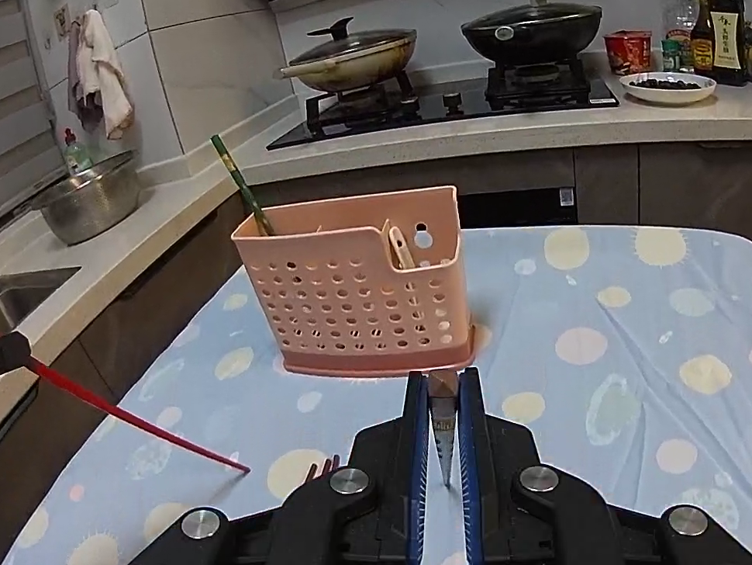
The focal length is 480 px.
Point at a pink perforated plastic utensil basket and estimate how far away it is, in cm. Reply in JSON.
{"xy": [345, 312], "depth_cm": 39.0}
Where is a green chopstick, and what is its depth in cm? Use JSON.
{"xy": [263, 221], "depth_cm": 41.5}
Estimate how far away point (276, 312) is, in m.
0.408
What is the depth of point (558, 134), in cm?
79.1
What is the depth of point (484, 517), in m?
0.067
